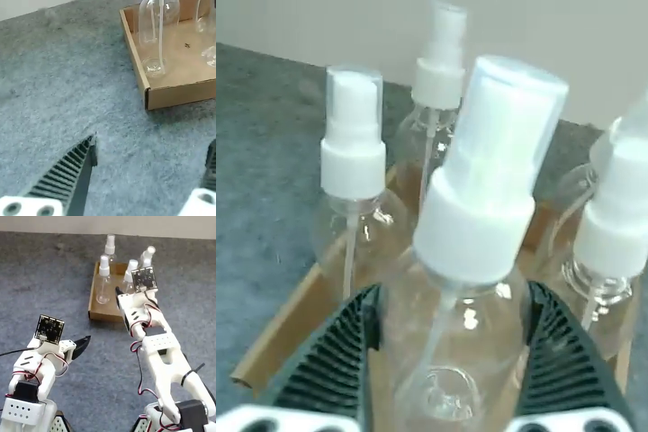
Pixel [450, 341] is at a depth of ten centimetres.
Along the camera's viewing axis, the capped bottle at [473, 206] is nine centimetres out.
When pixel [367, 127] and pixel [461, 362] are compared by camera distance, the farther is pixel [367, 127].
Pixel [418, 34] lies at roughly thirty-five centimetres from the camera.
